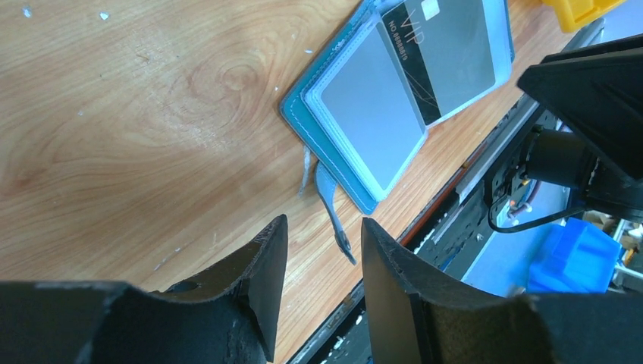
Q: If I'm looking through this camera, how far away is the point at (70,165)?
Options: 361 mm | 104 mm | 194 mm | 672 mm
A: 104 mm
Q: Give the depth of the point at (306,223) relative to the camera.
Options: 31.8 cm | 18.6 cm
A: 18.6 cm
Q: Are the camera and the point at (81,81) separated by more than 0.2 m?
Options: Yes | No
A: No
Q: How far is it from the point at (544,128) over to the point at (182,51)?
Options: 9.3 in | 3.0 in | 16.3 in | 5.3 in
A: 16.3 in
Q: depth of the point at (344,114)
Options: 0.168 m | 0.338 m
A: 0.168 m
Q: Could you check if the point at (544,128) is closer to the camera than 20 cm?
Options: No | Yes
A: No
